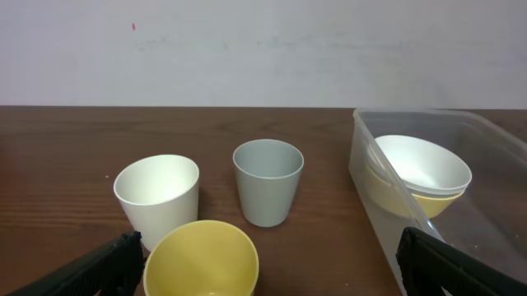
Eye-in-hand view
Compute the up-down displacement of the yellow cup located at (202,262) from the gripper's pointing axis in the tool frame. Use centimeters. down by 11.5 centimeters
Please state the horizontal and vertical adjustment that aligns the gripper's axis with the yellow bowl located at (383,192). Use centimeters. right by 12.1 centimeters; down by 8.8 centimeters
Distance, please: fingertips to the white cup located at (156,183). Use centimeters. 23.0 centimeters
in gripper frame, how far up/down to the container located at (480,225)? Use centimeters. down by 15.8 centimeters
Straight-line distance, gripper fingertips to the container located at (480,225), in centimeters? 36.0 centimeters
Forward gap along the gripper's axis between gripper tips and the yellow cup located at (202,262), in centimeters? 9.0 centimeters
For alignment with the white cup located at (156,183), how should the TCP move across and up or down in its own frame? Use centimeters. left by 11.9 centimeters; down by 9.1 centimeters
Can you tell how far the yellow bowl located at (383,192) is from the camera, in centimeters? 27.2 centimeters
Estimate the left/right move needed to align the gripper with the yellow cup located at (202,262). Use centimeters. left by 5.3 centimeters
